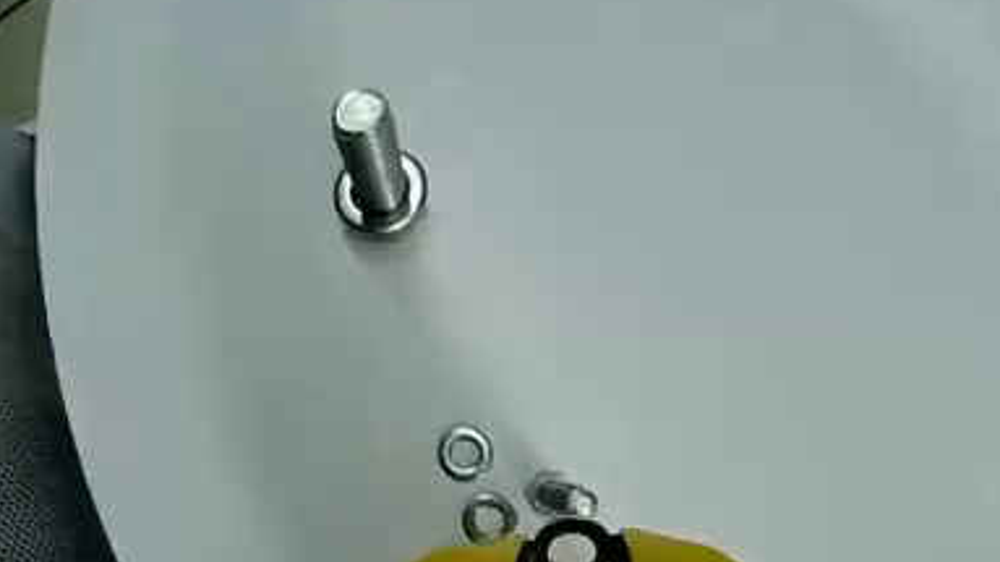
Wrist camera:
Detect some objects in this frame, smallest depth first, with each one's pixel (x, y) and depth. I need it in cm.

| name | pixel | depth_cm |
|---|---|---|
| silver metal bolt | [379, 189] | 18.4 |
| silver metal bolt | [549, 492] | 18.8 |
| silver metal nut | [466, 453] | 19.1 |

